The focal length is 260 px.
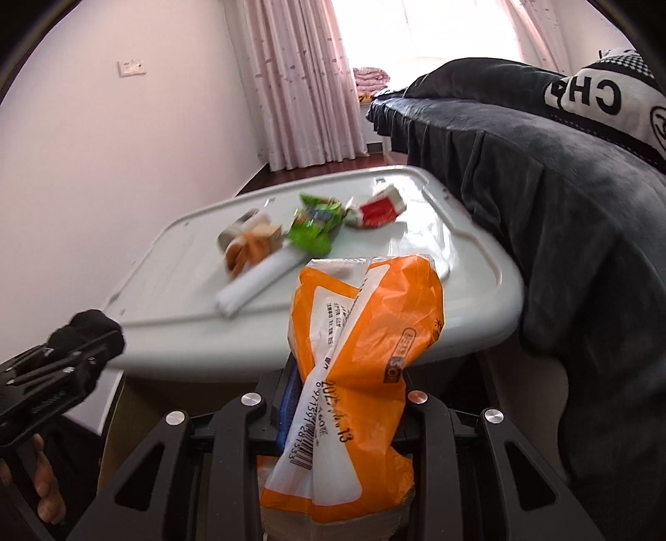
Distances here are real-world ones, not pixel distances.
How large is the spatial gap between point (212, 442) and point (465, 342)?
0.196m

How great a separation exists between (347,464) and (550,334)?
21.0 centimetres

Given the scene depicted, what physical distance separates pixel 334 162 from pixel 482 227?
76.23 inches

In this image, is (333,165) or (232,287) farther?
(333,165)

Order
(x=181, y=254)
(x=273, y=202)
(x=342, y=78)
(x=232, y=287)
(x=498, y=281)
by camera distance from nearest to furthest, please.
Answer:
(x=498, y=281) → (x=232, y=287) → (x=181, y=254) → (x=273, y=202) → (x=342, y=78)

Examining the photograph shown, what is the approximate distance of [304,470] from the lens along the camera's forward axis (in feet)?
0.204

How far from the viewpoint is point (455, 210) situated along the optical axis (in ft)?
1.075

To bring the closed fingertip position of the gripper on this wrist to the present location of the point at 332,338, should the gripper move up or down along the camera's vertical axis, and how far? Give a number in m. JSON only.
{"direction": "up", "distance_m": 0.019}

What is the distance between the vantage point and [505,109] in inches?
11.63

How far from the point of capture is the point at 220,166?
127.6 centimetres

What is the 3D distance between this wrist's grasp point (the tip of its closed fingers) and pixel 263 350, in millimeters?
106

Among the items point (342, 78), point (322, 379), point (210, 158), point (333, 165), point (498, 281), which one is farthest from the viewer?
point (333, 165)

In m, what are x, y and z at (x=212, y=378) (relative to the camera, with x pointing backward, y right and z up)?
(-0.217, -0.119, -0.087)

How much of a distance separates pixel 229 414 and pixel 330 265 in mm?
71

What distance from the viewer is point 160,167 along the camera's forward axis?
779 mm

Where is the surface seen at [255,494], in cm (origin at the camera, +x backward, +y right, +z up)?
(-4.5, -2.0, -5.0)

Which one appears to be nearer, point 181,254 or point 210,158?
point 181,254

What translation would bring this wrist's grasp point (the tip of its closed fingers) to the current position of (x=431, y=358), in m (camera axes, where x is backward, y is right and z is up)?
(-0.069, 0.079, -0.022)

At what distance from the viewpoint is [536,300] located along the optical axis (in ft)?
0.577

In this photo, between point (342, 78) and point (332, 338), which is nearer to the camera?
point (332, 338)

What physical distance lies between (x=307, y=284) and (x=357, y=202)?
33.8cm

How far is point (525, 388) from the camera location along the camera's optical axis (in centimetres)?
25.1

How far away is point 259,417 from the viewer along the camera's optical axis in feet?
0.237

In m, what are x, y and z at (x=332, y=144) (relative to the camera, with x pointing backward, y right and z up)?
(-1.811, -0.025, 1.151)

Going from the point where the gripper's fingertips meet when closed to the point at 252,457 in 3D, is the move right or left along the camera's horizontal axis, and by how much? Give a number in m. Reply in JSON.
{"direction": "left", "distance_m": 0.024}

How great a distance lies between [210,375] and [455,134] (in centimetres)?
46.6

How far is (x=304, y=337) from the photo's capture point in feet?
0.300
